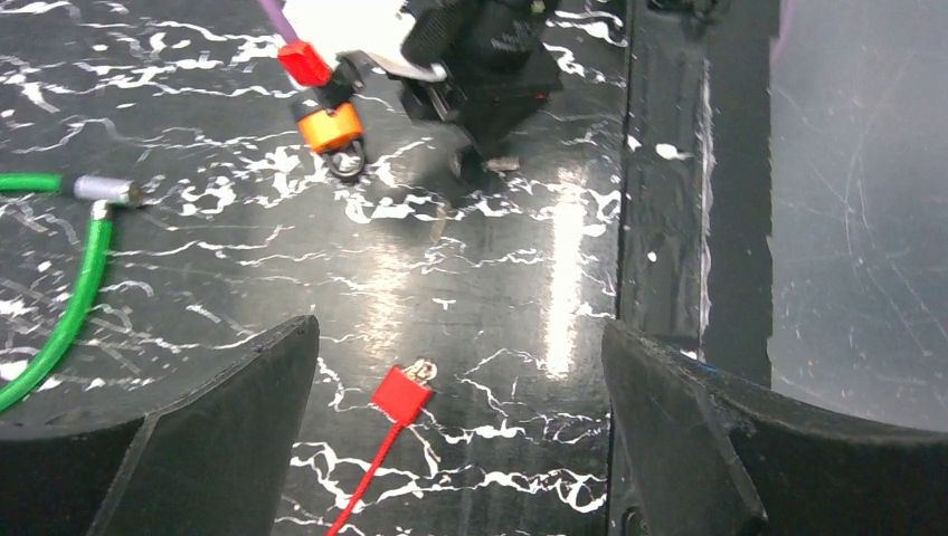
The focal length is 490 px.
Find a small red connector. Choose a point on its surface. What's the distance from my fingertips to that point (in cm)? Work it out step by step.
Where the fingertips would meet: at (457, 330), depth: about 14.9 cm
Small red connector: at (301, 60), depth: about 22.3 cm
Forward = object depth - fingertip depth = 22.3 - 14.9 = 7.4 cm
Right of the fingertips: about -7.4 cm
Down from the fingertips: about -11.6 cm
Straight-line distance = sqrt(forward^2 + right^2 + down^2) = sqrt(7.4^2 + (-7.4)^2 + (-11.6)^2) = 15.6 cm
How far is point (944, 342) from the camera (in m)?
0.372
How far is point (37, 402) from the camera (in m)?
0.355
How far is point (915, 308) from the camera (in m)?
0.376
